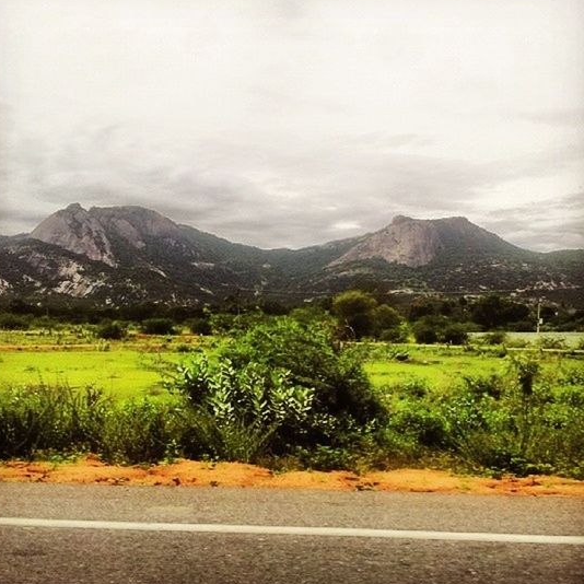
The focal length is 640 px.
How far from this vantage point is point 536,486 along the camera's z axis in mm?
5436

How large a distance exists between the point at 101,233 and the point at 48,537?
12915mm

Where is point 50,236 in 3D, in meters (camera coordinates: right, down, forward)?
(-5.03, -1.15, 13.35)

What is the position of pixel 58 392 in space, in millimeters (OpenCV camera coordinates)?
(-2810, 1204, 7704)

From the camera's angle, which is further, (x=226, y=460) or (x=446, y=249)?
(x=446, y=249)

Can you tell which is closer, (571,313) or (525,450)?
(525,450)

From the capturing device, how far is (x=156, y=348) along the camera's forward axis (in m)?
17.3

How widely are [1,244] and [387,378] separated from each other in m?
10.1

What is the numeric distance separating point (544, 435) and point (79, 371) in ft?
42.7

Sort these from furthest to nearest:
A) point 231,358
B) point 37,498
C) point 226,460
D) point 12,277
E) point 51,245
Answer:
point 51,245
point 12,277
point 231,358
point 226,460
point 37,498

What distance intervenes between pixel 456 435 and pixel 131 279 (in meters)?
9.66

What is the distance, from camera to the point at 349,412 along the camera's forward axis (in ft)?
24.8

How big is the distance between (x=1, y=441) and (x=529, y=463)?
208 inches

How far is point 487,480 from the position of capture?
5.76 meters

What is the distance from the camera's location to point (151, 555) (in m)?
3.54

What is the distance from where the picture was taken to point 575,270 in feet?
28.9

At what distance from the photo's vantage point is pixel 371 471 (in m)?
6.15

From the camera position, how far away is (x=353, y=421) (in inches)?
291

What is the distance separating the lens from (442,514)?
432cm

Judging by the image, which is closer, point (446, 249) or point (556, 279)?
point (556, 279)

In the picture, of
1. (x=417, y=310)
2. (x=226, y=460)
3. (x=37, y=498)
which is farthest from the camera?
(x=417, y=310)

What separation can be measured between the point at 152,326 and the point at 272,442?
11.6m

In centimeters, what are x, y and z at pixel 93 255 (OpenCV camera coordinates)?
(-478, -88, 1544)
